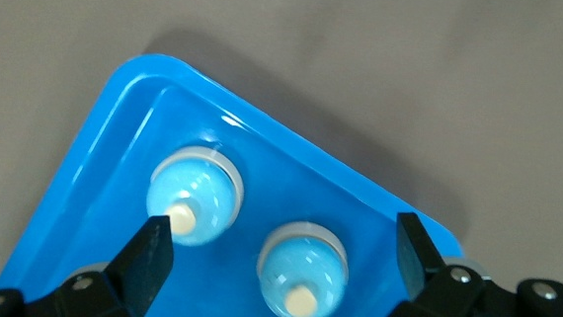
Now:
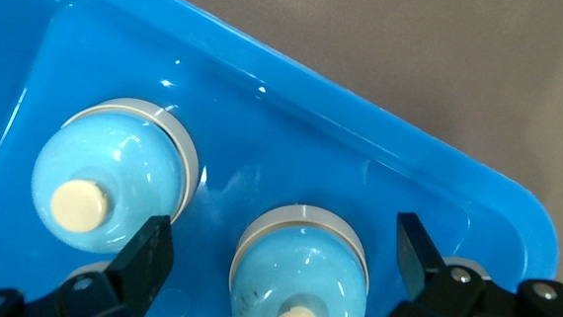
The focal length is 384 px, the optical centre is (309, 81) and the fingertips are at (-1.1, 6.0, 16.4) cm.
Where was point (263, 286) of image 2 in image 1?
[281, 272]
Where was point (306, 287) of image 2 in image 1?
[307, 276]
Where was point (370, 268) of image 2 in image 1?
[350, 265]
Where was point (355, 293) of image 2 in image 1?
[337, 282]
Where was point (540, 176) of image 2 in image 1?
[466, 217]
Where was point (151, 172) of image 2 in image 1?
[219, 198]
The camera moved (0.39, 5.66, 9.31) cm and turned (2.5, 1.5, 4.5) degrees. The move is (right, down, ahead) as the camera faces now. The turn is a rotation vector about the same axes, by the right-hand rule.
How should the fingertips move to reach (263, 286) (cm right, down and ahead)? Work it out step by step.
In image 1: (281, 272)
Lens distortion: small
Corrected for the turn = (281, 272) rotated by (-2.5, -1.5, -4.5) degrees = (286, 296)
Parallax in x = 286 − 263 = 23 px
Pixels from centre = 286 − 309 = -23 px
Depth = (focal length × move right − pixels from centre × move ahead) ÷ parallax = (384 × 0.39 − (-23) × 9.31) ÷ 23 = (149.76 − (-214.13)) ÷ 23 = 363.89 ÷ 23 = 15.8 cm
Right of the camera = (x − centre x) × depth ÷ focal length = (263 − 309) × 15.8 ÷ 384 = -1.9 cm
Down from the camera = (y − centre y) × depth ÷ focal length = (286 − 81) × 15.8 ÷ 384 = 8.4 cm
Offset = (right, down, depth) − fingertips = (-1.9, 8.4, 15.8) − (-1.1, 6.0, 16.4) = (-0.8, 2.4, -0.6) cm
Between the fingers? no
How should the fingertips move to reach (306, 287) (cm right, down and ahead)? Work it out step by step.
In image 1: (307, 276)
Lens distortion: small
Corrected for the turn = (307, 276) rotated by (-2.5, -1.5, -4.5) degrees = (313, 297)
Parallax in y = 297 − 287 = 10 px
Pixels from centre = 297 − 81 = 216 px
Depth = (focal length × move down − pixels from centre × move ahead) ÷ parallax = (384 × 5.66 − 216 × 9.31) ÷ 10 = (2173.44 − 2010.96) ÷ 10 = 162.48 ÷ 10 = 16.2 cm
Right of the camera = (x − centre x) × depth ÷ focal length = (306 − 309) × 16.2 ÷ 384 = -0.1 cm
Down from the camera = (y − centre y) × depth ÷ focal length = (287 − 81) × 16.2 ÷ 384 = 8.7 cm
Offset = (right, down, depth) − fingertips = (-0.1, 8.7, 16.2) − (-1.1, 6.0, 16.4) = (1.0, 2.7, -0.2) cm
Between the fingers? no
